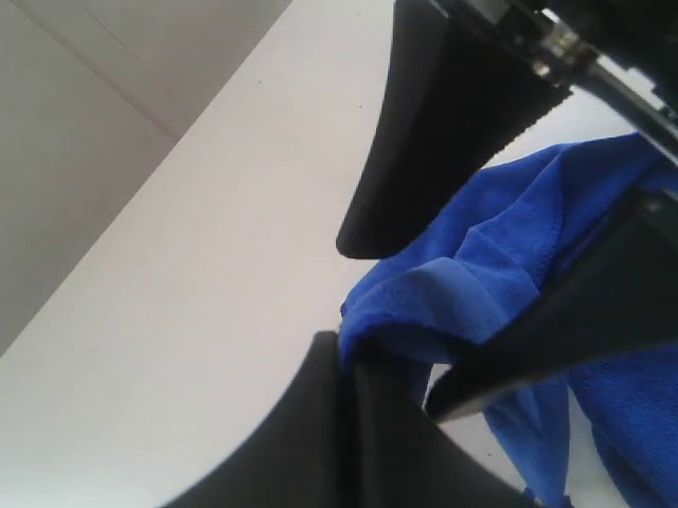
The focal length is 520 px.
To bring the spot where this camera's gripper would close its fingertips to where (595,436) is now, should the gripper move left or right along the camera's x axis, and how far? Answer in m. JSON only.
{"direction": "right", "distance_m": 0.144}

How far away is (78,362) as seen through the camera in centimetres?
49.9

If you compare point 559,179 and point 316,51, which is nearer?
point 559,179

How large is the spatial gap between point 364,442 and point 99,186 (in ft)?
2.181

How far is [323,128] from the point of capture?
0.500m

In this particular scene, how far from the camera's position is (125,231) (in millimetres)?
558

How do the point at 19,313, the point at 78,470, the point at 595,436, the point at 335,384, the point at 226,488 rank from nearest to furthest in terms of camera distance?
1. the point at 226,488
2. the point at 335,384
3. the point at 595,436
4. the point at 78,470
5. the point at 19,313

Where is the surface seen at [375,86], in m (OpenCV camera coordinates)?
(0.036, -0.137, 0.495)

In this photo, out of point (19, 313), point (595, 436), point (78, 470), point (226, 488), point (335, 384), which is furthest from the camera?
point (19, 313)

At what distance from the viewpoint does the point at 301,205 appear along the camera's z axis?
0.468 meters

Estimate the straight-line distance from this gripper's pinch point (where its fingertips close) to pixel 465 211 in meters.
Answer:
0.275

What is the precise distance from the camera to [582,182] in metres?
0.344

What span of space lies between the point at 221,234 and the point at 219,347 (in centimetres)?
11.1

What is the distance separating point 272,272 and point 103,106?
34.7cm

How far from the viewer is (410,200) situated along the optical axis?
129 millimetres

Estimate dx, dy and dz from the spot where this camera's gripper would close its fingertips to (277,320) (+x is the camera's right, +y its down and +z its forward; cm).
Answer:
(-5.1, 4.1, 30.5)

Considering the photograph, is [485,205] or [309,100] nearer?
[485,205]

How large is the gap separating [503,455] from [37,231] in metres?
0.556

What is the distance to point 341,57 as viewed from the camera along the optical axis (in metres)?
0.534

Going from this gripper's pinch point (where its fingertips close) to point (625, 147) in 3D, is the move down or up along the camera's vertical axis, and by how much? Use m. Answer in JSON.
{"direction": "up", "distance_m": 0.085}

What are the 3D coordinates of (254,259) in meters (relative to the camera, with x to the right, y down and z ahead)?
(-0.073, 0.026, 0.463)

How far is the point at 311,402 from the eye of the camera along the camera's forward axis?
0.085m

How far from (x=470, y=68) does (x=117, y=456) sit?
445 millimetres

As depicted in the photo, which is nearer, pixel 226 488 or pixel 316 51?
pixel 226 488

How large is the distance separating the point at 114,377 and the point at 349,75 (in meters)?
0.358

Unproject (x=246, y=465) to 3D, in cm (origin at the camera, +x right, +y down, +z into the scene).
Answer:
(-1.2, 3.1, 6.8)

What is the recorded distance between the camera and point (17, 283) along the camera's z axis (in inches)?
24.11
